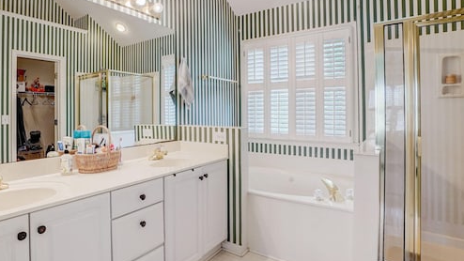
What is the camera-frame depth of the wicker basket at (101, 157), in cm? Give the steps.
Edges: (98, 125), (98, 173)
Actual span across the line of sight ≈ 30.3 cm
Span in pixels = 173 − 125 = 48 px
Focal length ≈ 280 px
Distance from the camera = focal length × actual span / span in pixels = 280 × 30.3 / 48 = 176.8 cm
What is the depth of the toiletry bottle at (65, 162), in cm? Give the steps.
Edges: (65, 150), (66, 174)
Actual span across the line of sight ≈ 15.3 cm
Span in pixels = √((66 − 65)² + (174 − 150)²) = 24 px
Distance from the camera = focal length × actual span / span in pixels = 280 × 15.3 / 24 = 178.5 cm
